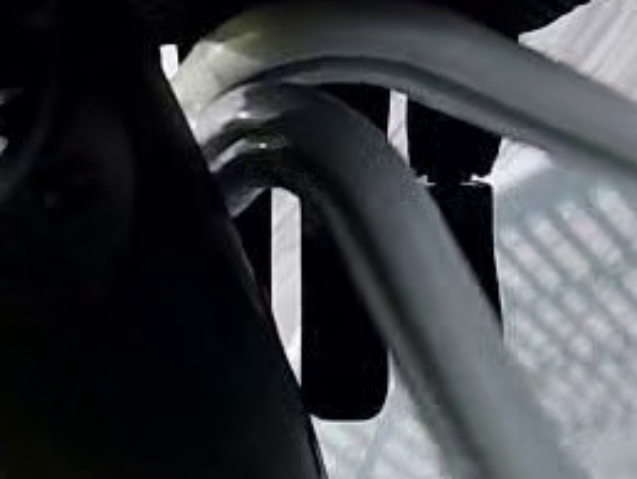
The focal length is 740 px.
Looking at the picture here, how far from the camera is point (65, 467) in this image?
72 millimetres

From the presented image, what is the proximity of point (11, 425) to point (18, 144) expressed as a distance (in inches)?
1.10

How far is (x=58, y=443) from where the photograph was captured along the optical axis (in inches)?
2.74

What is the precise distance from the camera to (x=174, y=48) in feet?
0.311

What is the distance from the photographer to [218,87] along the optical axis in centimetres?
8.7

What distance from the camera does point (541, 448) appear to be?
0.321 feet

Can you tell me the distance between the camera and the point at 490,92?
3.56 inches

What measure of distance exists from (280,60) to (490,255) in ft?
0.196

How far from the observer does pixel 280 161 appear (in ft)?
0.296

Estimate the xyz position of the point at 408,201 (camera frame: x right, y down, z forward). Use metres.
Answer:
(0.011, -0.005, 0.093)

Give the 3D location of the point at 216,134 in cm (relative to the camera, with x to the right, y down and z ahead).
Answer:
(-1.2, -1.3, 8.9)

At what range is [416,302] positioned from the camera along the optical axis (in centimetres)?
9.3

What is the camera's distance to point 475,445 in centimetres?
9.4

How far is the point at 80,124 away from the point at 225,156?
34mm

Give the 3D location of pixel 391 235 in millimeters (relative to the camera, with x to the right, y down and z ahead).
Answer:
(9, 0, 92)
